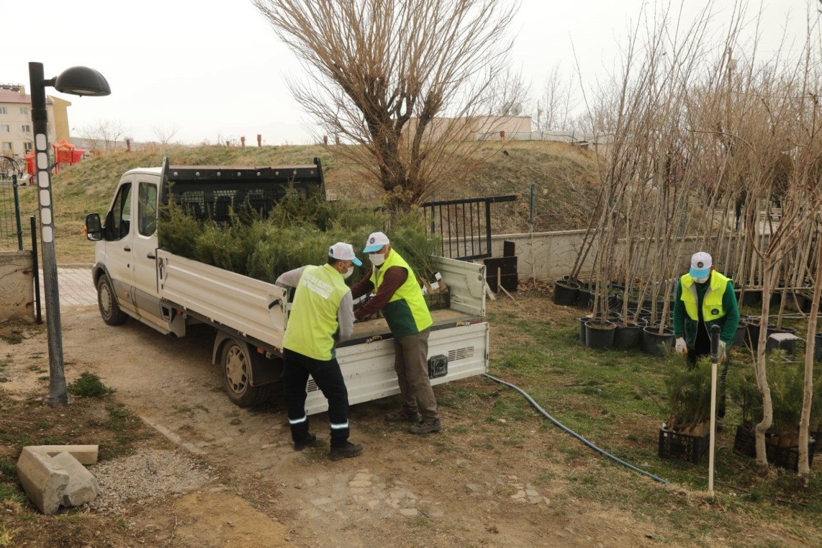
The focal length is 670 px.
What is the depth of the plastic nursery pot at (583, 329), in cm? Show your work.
Edges: (585, 316), (582, 343)
True size ≈ 37.8 cm
Size in the image = sqrt((585 - 582)^2 + (343 - 316)^2) = 27 px
Depth = focal length * true size / size in the image = 670 * 37.8 / 27 = 938.0 cm
